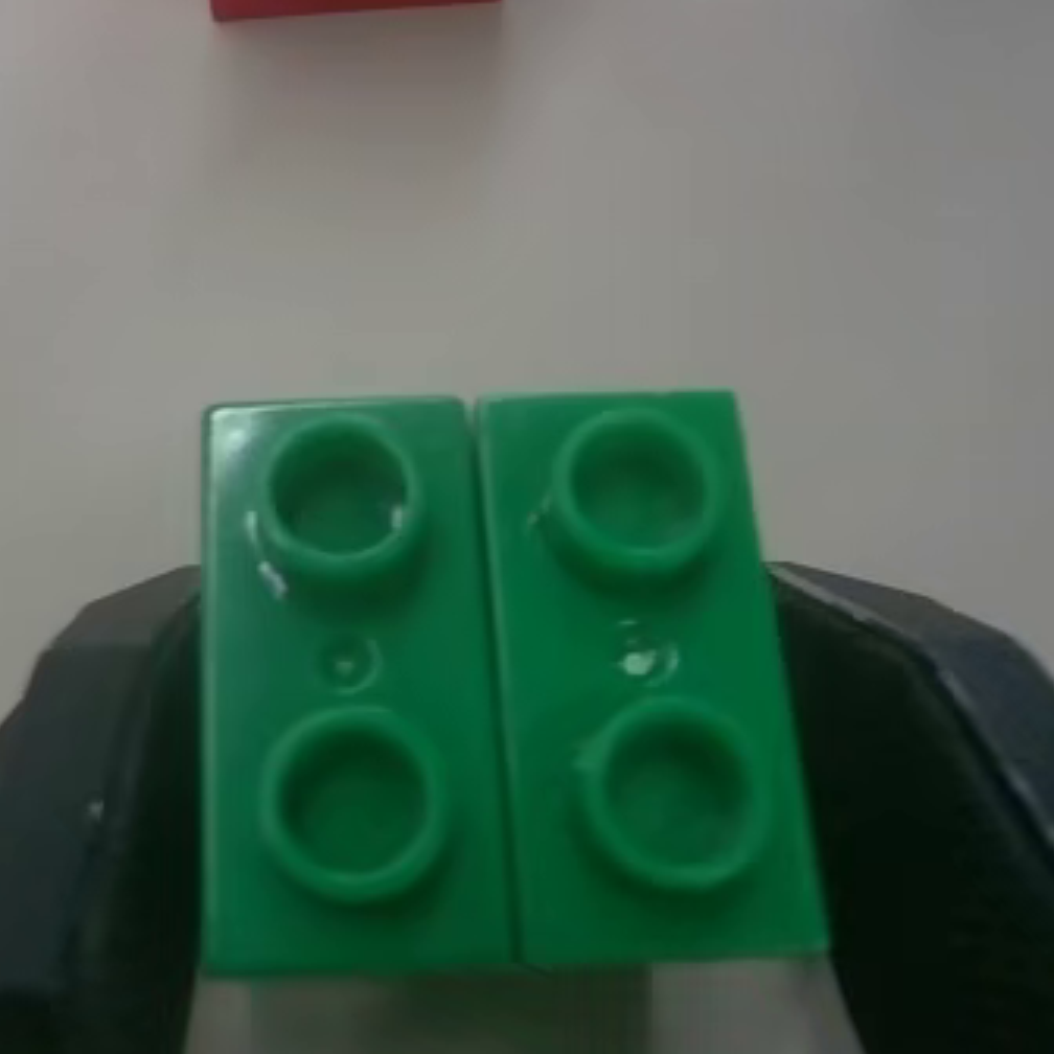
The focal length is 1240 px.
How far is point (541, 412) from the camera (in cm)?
8.1
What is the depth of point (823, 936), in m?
0.069
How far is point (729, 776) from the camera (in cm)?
7.3
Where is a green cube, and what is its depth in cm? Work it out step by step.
Position in the image: (654, 792)
Edge pixels: (628, 398), (674, 957)
Apparent size = √((674 − 628)² + (957 − 398)²) = 561 px
Actual size ≈ 3.4 cm
Distance from the camera = focal length × actual size ÷ apparent size = 1240 × 3.4 ÷ 561 = 7.5 cm
